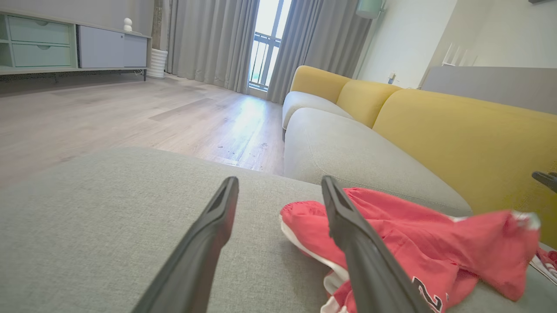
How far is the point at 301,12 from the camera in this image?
3071 mm

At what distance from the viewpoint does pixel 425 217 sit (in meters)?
0.33

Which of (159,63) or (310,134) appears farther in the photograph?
(159,63)

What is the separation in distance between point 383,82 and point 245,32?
7.117 feet

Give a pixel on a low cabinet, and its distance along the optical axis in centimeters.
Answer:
(65, 48), 144.6 centimeters

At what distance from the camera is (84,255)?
0.18 meters

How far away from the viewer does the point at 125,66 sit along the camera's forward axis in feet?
6.77

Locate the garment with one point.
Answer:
[413,235]

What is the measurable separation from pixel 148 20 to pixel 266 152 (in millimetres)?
2552

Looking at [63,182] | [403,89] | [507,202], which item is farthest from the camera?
[403,89]

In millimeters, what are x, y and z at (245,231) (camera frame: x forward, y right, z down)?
(247, -39, 76)

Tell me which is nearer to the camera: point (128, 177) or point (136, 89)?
point (128, 177)

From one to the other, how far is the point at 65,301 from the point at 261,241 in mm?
165

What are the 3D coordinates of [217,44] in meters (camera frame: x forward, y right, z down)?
(3.261, -0.944, -1.881)

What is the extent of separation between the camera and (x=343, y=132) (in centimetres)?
97.7

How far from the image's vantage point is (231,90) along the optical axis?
11.381ft

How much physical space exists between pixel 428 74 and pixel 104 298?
2101mm

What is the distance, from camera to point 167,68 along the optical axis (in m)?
3.37

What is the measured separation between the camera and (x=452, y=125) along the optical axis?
34.80 inches
